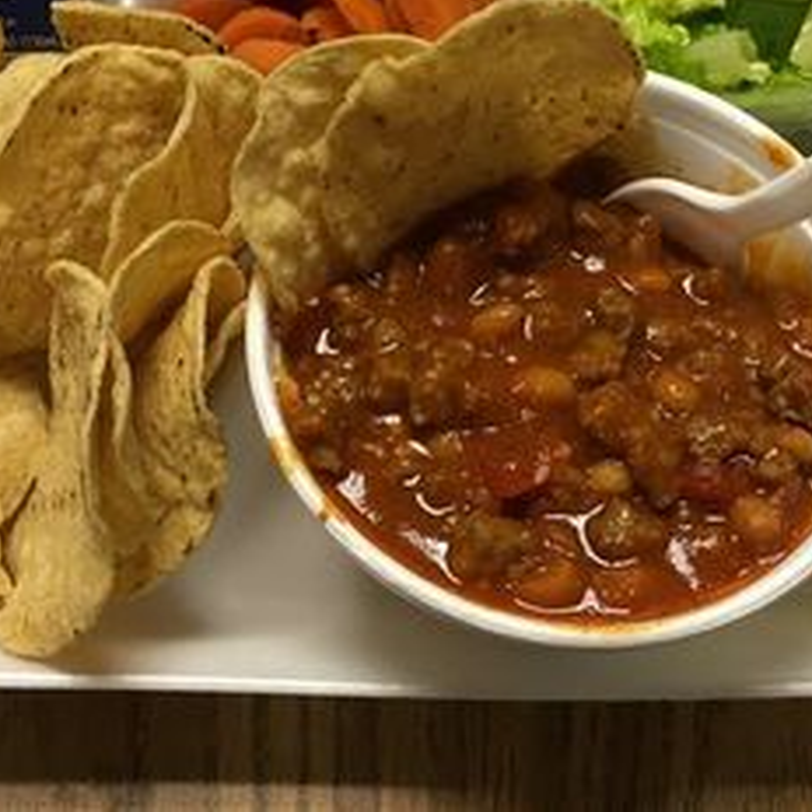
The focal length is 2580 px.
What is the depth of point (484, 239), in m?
0.460
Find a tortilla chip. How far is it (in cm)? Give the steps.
Location: (64, 488)
Edges: (47, 656), (89, 274)
Apparent size = √((89 - 47)² + (656 - 274)²) = 384 px
Real size ≈ 6.5 cm
Distance = focal length · real size / apparent size = 2580 · 6.5 / 384 = 43.7 cm
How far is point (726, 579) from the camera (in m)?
0.424
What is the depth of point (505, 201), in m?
0.465
